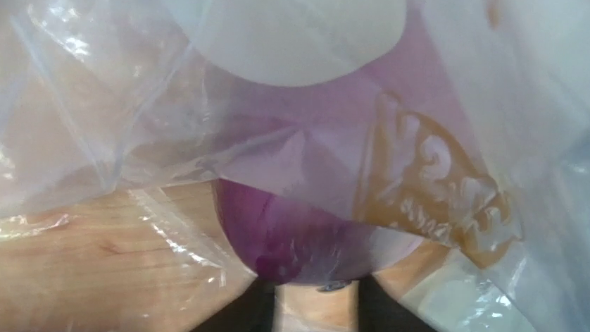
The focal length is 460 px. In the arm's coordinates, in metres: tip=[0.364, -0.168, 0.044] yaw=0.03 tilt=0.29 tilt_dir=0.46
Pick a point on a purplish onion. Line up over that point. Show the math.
Purplish onion: pixel (307, 239)
Going straight down, the gripper lands at: (294, 203)
Gap right in the picture ≈ -0.005 m (measured in the arm's xy plane; from this camera angle, the point appears right of the landing spot)
Gap up in the picture ≈ 0.027 m (measured in the arm's xy plane; from this camera angle, the point appears below the landing spot)
Picture right, in the arm's axes = (cos(yaw), sin(yaw)) = (cos(0.03), sin(0.03)) = (1.000, 0.030)
Picture up, in the arm's axes = (-sin(yaw), cos(yaw)) = (-0.030, 1.000)
Move = gap right × picture right + gap up × picture up = -0.005 × (1.000, 0.030) + 0.027 × (-0.030, 1.000) = (-0.006, 0.027) m
Goal = tip + move = (0.364, -0.168) + (-0.006, 0.027) = (0.358, -0.141) m
Length of the move = √((-0.006)² + 0.027²) = 0.028 m
Lined up before the move (within 0.02 m)? 0.028 ≥ 0.02, so no
